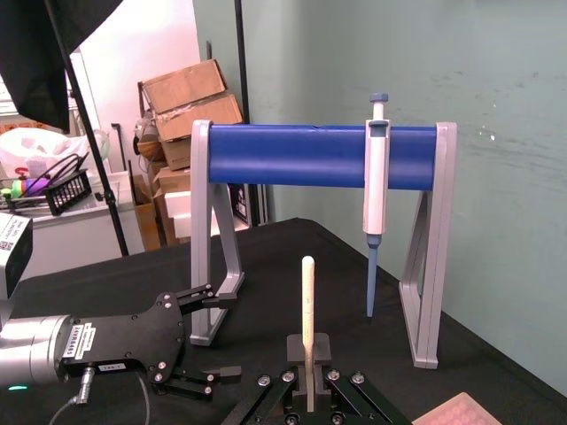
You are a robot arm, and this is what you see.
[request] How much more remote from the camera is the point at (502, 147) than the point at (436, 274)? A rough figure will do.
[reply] 262 mm behind.
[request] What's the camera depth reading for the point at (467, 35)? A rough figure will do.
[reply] Maybe 666 mm.
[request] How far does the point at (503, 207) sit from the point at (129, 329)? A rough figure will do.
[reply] Somewhere around 680 mm.
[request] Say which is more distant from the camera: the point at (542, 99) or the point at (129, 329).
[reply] I'd go with the point at (542, 99).
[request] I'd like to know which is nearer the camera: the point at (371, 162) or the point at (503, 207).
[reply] The point at (371, 162).
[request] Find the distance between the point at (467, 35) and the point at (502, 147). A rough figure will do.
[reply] Roughly 227 mm in a straight line.
